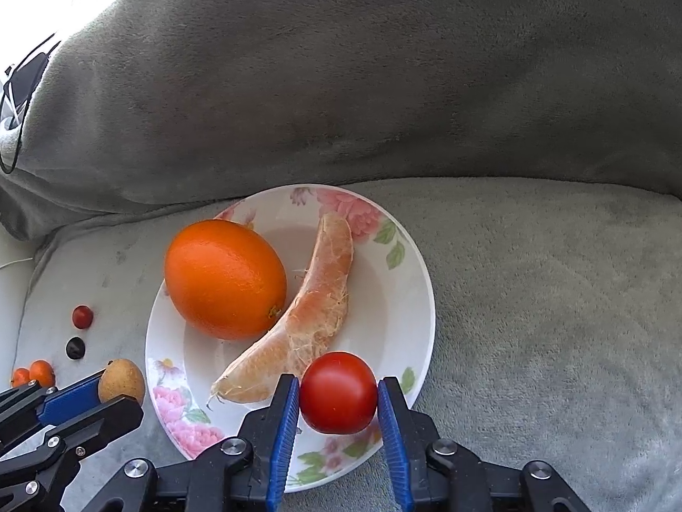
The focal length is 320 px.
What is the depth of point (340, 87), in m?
0.15
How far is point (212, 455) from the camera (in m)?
0.07
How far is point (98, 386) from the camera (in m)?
0.14
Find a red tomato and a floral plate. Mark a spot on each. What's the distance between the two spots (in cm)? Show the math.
Red tomato: pixel (339, 385), depth ≈ 11.6 cm
Floral plate: pixel (389, 325), depth ≈ 16.2 cm
Difference across the image ≈ 3.2 cm
Depth difference = 16.2 − 11.6 = 4.6 cm
Total distance = √(difference across the image² + depth difference²) = √(3.2² + 4.6²) = 5.6 cm
